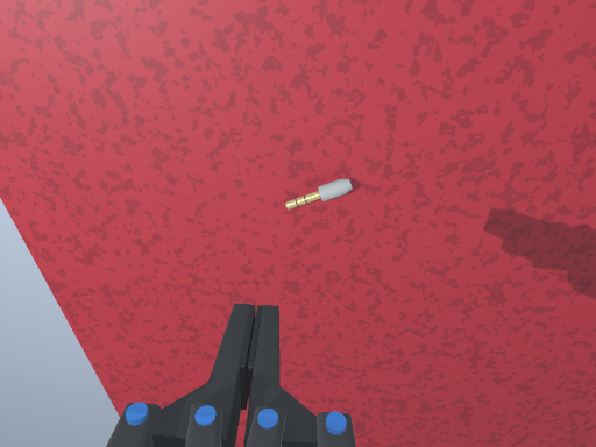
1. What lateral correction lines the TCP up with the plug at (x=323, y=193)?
Around 3.0 centimeters to the right.
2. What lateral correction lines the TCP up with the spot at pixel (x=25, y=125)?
Around 20.2 centimeters to the left.
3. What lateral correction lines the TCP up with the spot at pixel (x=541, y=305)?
Around 23.5 centimeters to the right.
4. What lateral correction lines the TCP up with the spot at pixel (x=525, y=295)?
Around 21.7 centimeters to the right.
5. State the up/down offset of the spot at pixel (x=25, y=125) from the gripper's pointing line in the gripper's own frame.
0.7 centimeters up relative to the gripper axis.
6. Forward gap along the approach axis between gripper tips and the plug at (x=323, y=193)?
I'd say 18.0 centimeters.
